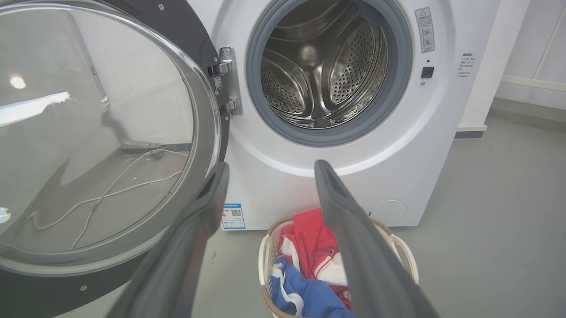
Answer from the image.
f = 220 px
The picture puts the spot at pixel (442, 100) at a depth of 44.9 centimeters.
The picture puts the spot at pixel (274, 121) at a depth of 50.8 centimeters.
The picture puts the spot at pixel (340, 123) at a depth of 53.4 centimeters.
